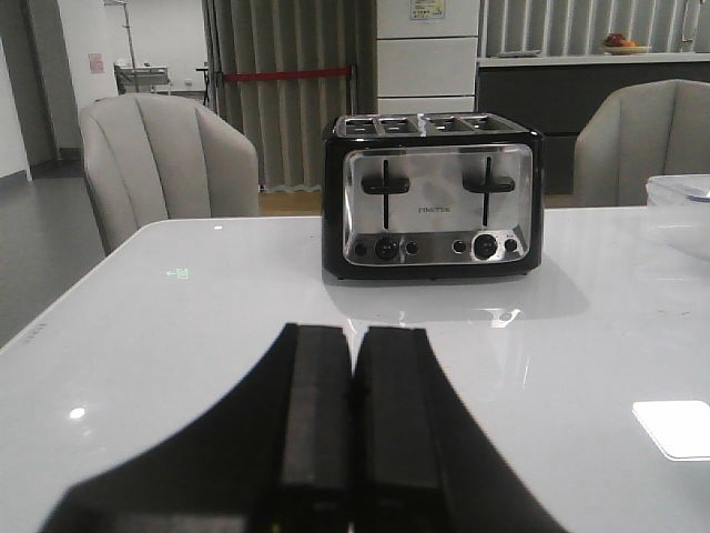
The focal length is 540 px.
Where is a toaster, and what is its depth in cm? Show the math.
Location: (433, 199)
Edges: (323, 196), (541, 196)
Size in the image = 541 - 323 = 218 px
Physical size ≈ 25.0 cm
Distance from the camera = focal length * physical size / size in the image = 540 * 25.0 / 218 = 61.9 cm
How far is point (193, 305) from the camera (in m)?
0.613
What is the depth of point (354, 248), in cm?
63.5
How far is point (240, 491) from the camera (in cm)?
6.4
